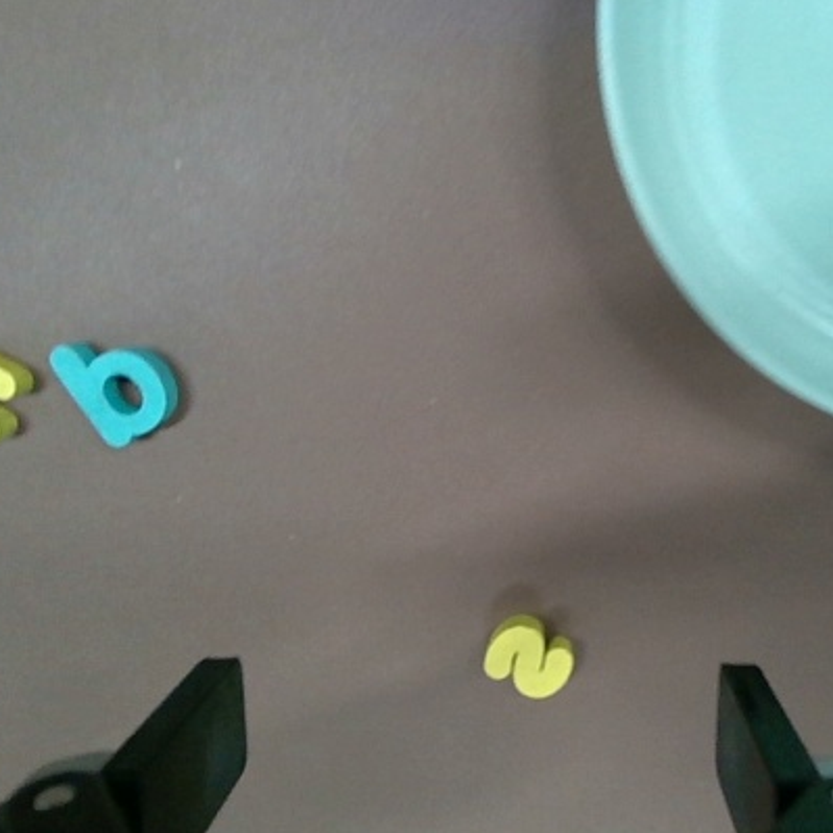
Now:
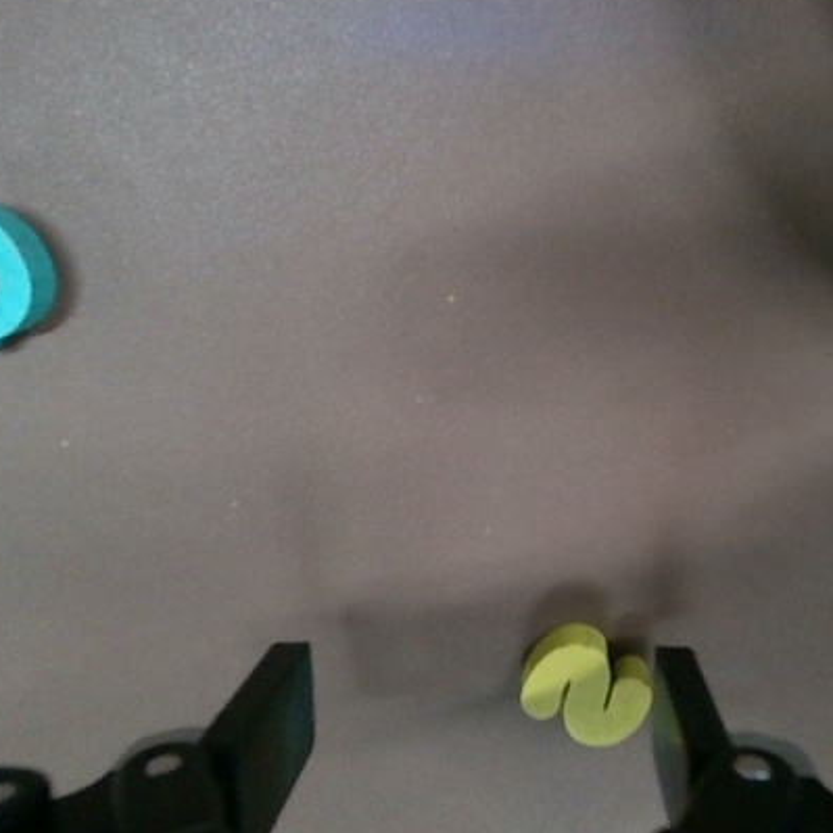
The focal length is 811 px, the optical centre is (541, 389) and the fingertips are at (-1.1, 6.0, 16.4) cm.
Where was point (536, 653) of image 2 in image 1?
[495, 634]
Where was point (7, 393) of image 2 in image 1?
[144, 467]
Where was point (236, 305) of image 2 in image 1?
[292, 408]
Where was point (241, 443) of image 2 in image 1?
[296, 497]
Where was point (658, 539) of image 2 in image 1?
[572, 555]
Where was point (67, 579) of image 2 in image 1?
[178, 592]
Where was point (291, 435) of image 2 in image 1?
[328, 491]
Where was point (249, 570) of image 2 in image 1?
[300, 583]
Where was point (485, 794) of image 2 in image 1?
[461, 736]
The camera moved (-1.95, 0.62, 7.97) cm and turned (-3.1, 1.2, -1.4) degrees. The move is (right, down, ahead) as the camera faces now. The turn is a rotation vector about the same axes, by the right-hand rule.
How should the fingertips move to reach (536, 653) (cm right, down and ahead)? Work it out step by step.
In image 1: (495, 634)
Lens distortion: small
With the camera's turn undone = (495, 634) rotated by (3.1, -1.2, 1.4) degrees = (473, 586)
Disparity in y = 586 - 653 = -67 px
Pixels from centre = 586 - 389 = 197 px
Depth = (focal length · move down - pixels from centre · move ahead) / disparity = (811 · 0.62 - 197 · 7.97) / (-67) = (502.82 - 1570.09) / (-67) = -1067.27 / (-67) = 15.9 cm
Right of the camera = (x - centre x) · depth / focal length = (536 - 541) · 15.9 / 811 = -0.1 cm
Down from the camera = (y - centre y) · depth / focal length = (653 - 389) · 15.9 / 811 = 5.2 cm
From the fingertips = (right, down, depth) - fingertips = (-0.1, 5.2, 15.9) - (-1.1, 6.0, 16.4) = (1.0, -0.8, -0.5) cm
If I closed now, would that point be between the fingertips? yes
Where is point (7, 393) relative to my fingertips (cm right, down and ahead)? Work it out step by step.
In image 1: (144, 467)
Lens distortion: small
With the camera's turn undone = (144, 467) rotated by (3.1, -1.2, 1.4) degrees = (123, 414)
Disparity in x = 123 - 7 = 116 px
Pixels from centre = 123 - 541 = -418 px
Depth = (focal length · move right - pixels from centre · move ahead) / disparity = (811 · (-1.95) - (-418) · 7.97) / 116 = (-1581.45 - (-3331.46)) / 116 = 1750.01 / 116 = 15.1 cm
Right of the camera ≈ -10.1 cm
Down from the camera ≈ 0.1 cm
From the fingertips = (right, down, depth) - fingertips = (-10.1, 0.1, 15.1) - (-1.1, 6.0, 16.4) = (-9.0, -5.9, -1.3) cm
If I closed now, would that point be between the fingertips? no
